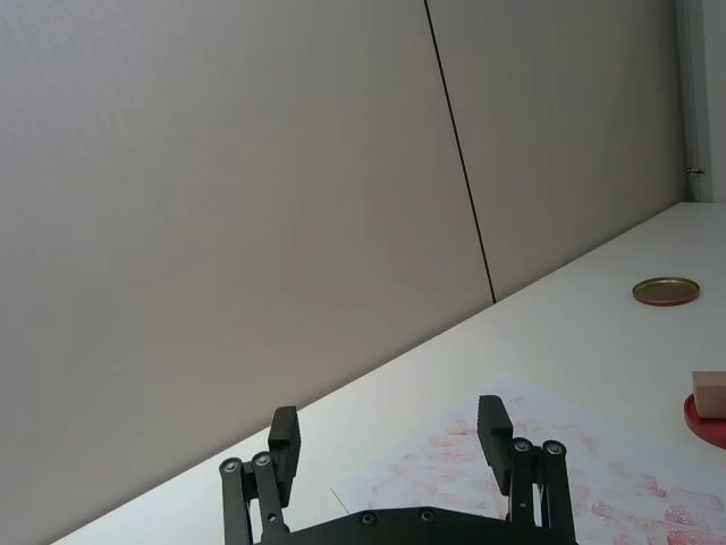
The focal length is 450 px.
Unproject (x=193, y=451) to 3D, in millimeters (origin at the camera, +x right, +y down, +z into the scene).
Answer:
(-158, 166, 417)

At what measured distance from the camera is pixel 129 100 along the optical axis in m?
0.348

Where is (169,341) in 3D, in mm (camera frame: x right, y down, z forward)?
(-174, 60, 403)

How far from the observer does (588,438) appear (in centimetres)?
31.1

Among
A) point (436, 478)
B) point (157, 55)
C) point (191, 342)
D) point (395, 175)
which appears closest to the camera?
point (436, 478)

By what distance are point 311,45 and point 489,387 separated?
1.116 ft

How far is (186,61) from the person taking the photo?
36.0 centimetres

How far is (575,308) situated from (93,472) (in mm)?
482

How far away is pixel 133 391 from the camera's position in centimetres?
39.9

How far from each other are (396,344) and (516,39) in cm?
36.7

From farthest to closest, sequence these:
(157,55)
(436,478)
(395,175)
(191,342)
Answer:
(395,175) > (191,342) > (157,55) > (436,478)

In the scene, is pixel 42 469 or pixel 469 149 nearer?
pixel 42 469

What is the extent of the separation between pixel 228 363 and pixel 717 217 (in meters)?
0.616

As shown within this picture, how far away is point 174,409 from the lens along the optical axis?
0.414 meters

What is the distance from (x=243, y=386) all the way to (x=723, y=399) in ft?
1.253

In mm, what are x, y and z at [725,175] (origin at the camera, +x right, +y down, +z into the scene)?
(485, -132, 589)

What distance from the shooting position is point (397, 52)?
43.8cm

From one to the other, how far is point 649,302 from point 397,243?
0.255m

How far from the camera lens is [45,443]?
14.78 inches

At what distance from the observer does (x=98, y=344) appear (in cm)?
37.6

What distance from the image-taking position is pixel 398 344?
491mm

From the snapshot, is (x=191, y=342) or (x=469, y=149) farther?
(x=469, y=149)

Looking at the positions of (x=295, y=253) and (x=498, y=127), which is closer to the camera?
(x=295, y=253)
